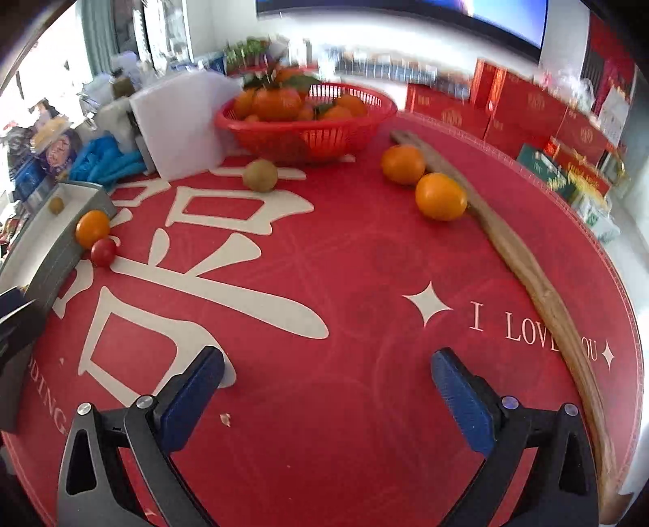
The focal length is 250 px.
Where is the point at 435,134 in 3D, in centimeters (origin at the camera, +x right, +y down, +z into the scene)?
(14.0, -18.3, 26.2)

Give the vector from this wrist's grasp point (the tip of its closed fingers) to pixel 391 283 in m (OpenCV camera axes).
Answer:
(0.035, -0.033, 0.008)

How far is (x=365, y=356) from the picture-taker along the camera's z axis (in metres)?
0.114

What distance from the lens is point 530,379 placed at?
0.329ft

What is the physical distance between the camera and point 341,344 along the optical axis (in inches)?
4.63

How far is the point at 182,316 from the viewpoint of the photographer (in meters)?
0.124

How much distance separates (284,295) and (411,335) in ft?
0.228

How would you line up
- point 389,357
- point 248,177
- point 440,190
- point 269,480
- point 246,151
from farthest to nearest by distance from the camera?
1. point 246,151
2. point 248,177
3. point 440,190
4. point 389,357
5. point 269,480

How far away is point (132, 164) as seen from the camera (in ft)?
0.668

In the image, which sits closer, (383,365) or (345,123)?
(383,365)

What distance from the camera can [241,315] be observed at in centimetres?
12.5

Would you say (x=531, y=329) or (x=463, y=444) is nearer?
(x=463, y=444)

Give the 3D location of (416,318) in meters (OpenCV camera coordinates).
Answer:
(0.047, 0.022, 0.125)

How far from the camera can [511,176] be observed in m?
0.221

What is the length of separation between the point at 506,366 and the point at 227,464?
0.151m

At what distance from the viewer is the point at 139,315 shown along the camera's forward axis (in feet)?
0.402

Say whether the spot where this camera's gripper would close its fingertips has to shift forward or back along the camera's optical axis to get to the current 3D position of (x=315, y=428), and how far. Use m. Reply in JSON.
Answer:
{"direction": "back", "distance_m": 0.034}

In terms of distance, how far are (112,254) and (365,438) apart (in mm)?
217

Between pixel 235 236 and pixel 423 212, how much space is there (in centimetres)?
12.9

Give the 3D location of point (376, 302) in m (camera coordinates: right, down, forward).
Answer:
(0.026, 0.013, 0.130)

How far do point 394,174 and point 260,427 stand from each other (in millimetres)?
186

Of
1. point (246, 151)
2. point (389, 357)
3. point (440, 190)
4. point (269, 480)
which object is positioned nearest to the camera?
point (269, 480)

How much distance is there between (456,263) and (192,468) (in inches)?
7.46

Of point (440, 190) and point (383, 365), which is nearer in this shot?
point (383, 365)

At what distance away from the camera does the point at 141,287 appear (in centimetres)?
13.4

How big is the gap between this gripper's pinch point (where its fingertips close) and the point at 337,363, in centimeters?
1.8

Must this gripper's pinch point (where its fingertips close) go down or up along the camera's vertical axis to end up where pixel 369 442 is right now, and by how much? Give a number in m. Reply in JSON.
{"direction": "down", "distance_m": 0.036}
